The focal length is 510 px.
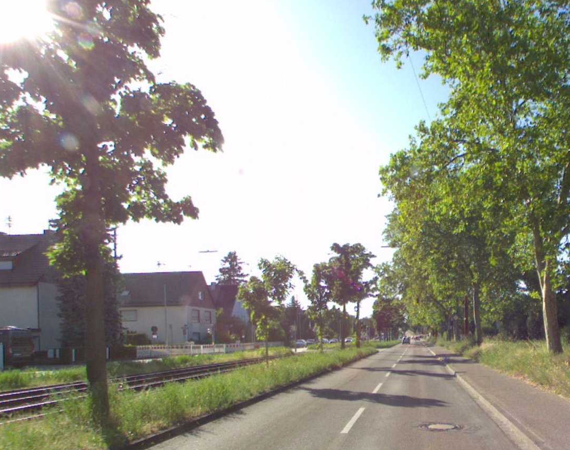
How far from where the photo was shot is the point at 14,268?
4884 cm

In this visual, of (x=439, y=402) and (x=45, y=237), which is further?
(x=45, y=237)

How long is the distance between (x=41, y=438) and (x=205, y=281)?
72.8m

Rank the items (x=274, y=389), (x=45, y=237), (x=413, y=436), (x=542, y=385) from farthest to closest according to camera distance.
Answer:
(x=45, y=237), (x=274, y=389), (x=542, y=385), (x=413, y=436)

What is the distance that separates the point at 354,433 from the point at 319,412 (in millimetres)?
2457

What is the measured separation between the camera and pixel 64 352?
40.2 metres

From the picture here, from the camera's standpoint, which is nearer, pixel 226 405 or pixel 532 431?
pixel 532 431

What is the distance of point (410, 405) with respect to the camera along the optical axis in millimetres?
10432

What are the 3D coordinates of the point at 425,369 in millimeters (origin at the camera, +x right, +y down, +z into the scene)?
(6470, 6491, 22561)

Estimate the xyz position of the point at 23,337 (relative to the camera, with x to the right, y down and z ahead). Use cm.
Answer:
(-1598, 732, 3672)

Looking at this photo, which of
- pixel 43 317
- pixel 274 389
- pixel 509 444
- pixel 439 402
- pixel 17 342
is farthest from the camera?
pixel 43 317

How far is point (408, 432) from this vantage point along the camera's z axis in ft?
24.2

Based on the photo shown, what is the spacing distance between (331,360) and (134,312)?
5469 cm

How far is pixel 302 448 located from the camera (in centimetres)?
678

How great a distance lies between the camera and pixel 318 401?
11.7m

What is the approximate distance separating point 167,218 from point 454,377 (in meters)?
12.2

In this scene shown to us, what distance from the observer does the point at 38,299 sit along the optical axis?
4729cm

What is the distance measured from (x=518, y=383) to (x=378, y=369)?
1042 centimetres

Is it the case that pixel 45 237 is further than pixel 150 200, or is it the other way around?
pixel 45 237

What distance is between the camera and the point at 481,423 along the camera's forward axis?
7.91m

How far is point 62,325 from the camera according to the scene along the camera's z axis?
45570 millimetres

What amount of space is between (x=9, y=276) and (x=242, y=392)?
4100 centimetres

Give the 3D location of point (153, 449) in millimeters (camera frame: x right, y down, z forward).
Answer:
(-1792, 3079, 7313)
